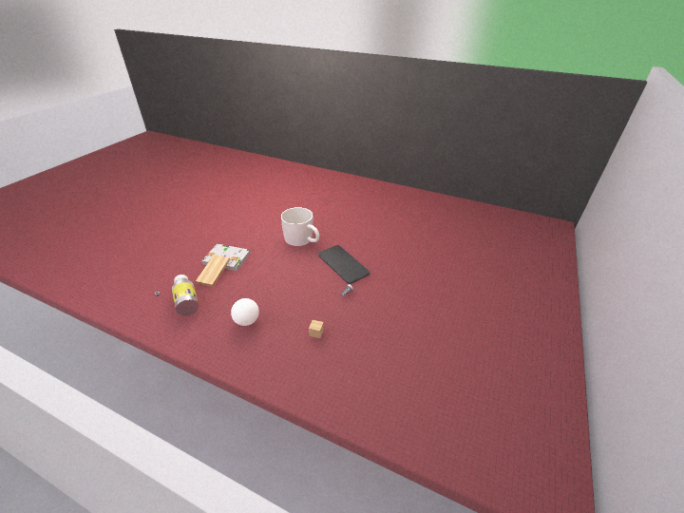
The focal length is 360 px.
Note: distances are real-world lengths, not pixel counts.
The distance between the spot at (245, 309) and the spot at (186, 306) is 14.0 centimetres.
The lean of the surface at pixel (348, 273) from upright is 89 deg.
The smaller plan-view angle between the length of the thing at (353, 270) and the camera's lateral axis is 54 deg.
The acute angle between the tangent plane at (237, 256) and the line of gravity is 89 deg.
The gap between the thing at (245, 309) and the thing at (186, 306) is 8.2 centimetres.
